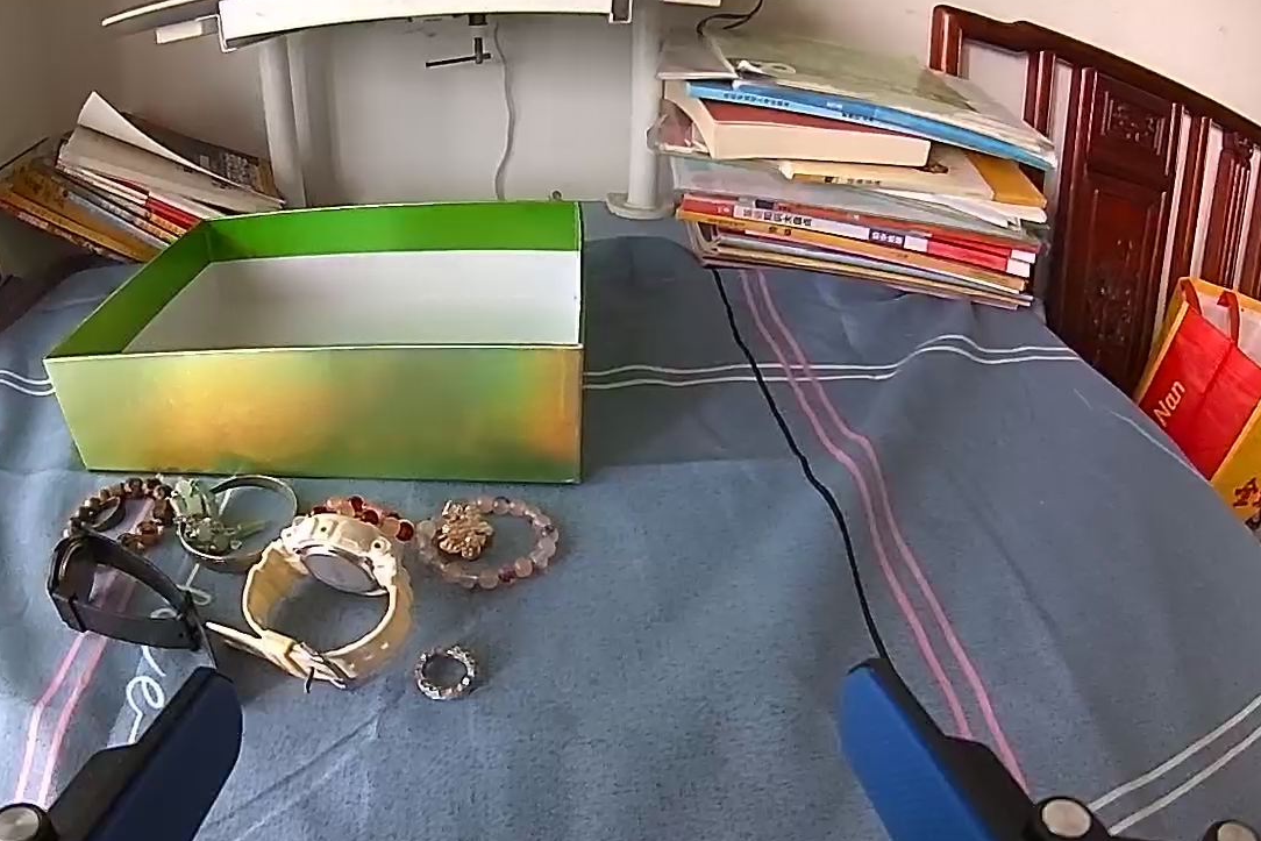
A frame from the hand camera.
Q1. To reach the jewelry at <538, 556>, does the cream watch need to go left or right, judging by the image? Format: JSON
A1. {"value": "right"}

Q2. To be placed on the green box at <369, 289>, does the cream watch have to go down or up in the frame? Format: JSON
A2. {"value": "up"}

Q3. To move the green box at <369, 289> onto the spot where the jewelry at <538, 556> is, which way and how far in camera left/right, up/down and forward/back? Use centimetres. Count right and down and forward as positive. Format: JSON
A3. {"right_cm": 12.0, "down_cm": 16.2, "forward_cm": -18.6}

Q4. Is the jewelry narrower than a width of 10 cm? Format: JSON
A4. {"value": true}

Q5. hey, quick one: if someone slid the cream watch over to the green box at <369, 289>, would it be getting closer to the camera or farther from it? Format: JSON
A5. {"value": "farther"}

